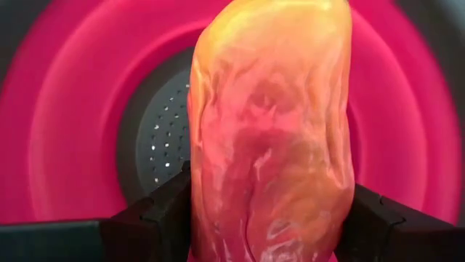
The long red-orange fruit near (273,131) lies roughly 5.6 cm from the fingertips.
